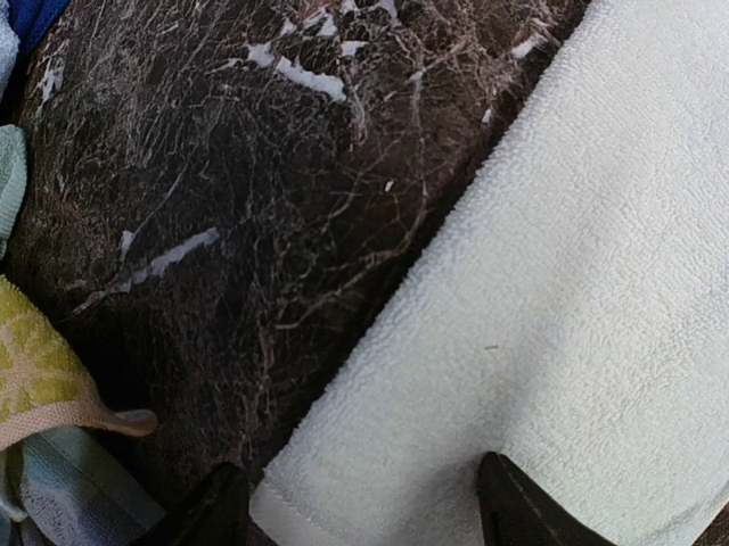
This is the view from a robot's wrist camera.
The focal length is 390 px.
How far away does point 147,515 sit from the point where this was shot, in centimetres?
Roughly 11.8 centimetres from the viewpoint.

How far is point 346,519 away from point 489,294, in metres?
It comes to 0.073 metres.

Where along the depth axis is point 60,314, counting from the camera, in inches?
It's about 5.4 inches away.

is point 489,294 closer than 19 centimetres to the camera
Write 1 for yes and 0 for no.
1

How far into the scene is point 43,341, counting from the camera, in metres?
0.099 metres or so.

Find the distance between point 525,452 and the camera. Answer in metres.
0.088 metres from the camera.

